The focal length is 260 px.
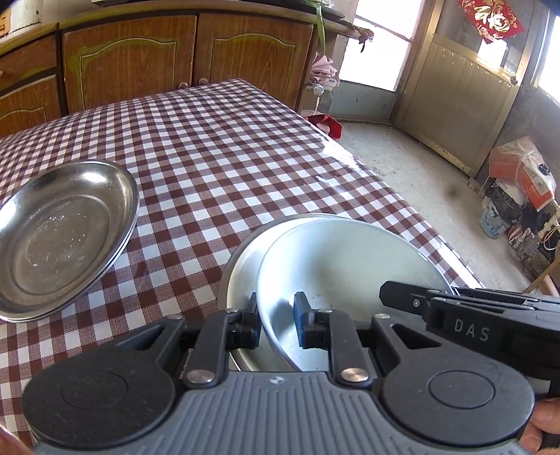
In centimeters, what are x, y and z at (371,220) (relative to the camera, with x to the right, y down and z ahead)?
(11.7, -2.3, 31.6)

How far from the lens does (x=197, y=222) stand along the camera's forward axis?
26.1 centimetres

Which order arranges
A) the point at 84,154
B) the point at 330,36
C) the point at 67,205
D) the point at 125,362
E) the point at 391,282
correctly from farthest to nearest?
the point at 330,36
the point at 84,154
the point at 67,205
the point at 391,282
the point at 125,362

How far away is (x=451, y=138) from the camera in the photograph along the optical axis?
5.606 ft

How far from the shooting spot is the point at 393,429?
41mm

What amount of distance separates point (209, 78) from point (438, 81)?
193.3 cm

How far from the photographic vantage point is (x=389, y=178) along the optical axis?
1.350 metres

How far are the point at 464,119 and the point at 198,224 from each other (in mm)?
2235

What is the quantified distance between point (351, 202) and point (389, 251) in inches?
6.48

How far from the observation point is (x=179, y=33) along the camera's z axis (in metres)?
0.501

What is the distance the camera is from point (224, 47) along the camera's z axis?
59.3 cm

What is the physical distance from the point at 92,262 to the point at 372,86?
217.9 cm

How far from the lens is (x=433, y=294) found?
13.9cm

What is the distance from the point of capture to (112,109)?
16.89 inches

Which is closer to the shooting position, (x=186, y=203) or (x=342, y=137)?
(x=186, y=203)

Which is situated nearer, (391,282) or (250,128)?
(391,282)

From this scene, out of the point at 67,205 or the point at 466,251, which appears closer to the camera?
the point at 67,205

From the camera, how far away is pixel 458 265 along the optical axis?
0.284 m

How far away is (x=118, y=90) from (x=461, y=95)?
222.8 cm

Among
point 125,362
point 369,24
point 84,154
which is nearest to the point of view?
point 125,362

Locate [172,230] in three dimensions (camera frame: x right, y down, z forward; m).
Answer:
(-0.108, -0.008, 0.248)

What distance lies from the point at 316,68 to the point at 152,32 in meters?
0.693

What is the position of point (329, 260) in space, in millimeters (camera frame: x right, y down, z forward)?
(37, 16, 186)
